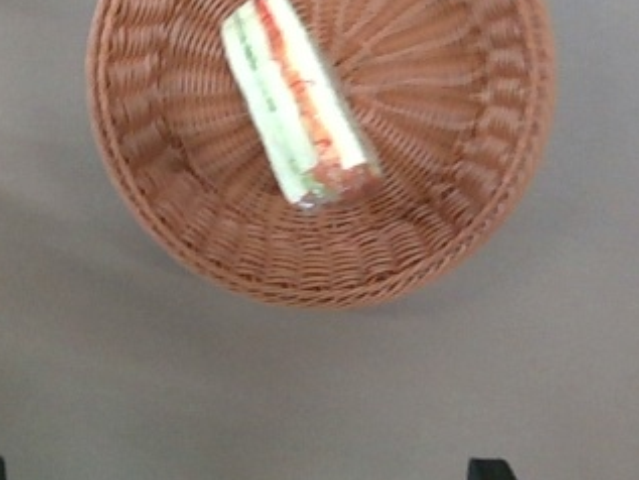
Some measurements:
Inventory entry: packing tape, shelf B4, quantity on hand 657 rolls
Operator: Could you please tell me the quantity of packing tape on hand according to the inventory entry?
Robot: The inventory entry lists 657 rolls of packing tape on hand.
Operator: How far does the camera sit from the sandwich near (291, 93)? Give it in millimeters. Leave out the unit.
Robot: 455
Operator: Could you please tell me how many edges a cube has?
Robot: A cube has 12 edges.
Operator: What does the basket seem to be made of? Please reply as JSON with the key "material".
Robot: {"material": "wicker"}
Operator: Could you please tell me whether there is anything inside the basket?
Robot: Yes, there is a wrapped item inside the basket.
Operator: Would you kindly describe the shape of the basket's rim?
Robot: The basket's rim is round.
